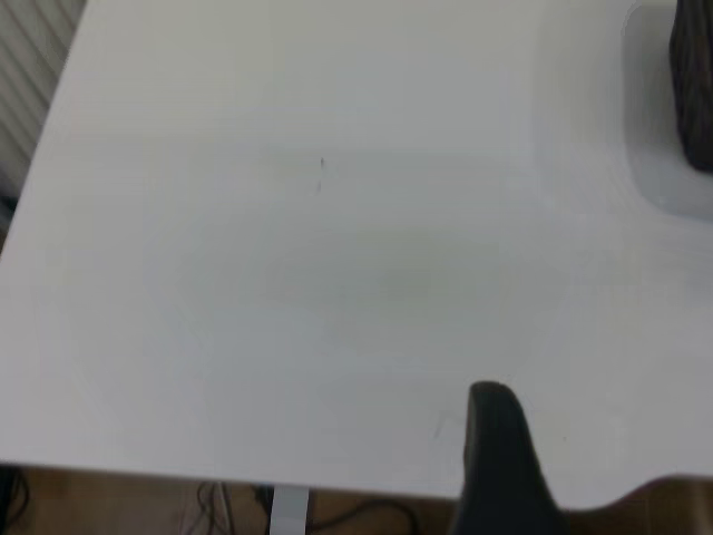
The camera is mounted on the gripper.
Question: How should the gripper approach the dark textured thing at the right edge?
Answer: Slowly, after bringing it fully into view.

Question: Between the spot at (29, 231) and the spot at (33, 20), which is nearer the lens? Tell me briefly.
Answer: Looks like the spot at (29, 231).

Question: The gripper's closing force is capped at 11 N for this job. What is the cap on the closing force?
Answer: 11 N

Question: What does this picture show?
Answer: It shows a nearly empty white table seen from above, with part of a dark object at the right and a dark gripper finger at the bottom.

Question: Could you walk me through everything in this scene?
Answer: A mostly bare white tabletop fills the view, with a few small dark marks on it. A dark, textured object is partly visible at the upper right, and a dark gripper finger pokes in from the bottom. Below the table's edge there is a brown floor with some cables and a light-coloured table leg.

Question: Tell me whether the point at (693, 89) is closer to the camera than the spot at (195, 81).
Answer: Yes

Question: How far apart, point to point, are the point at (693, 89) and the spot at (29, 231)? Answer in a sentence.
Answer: I get 47.0 cm.

